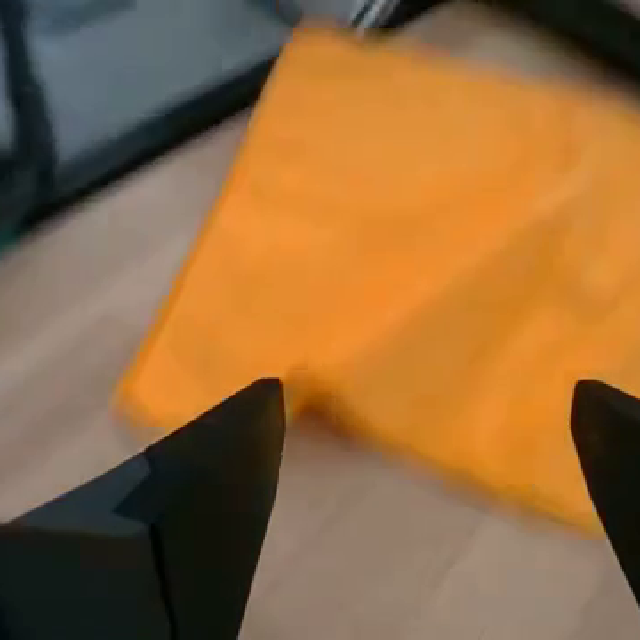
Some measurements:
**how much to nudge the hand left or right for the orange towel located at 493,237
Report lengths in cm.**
Approximately 5.8 centimeters right.

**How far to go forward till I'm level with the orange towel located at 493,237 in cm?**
The orange towel located at 493,237: 21.0 centimeters.

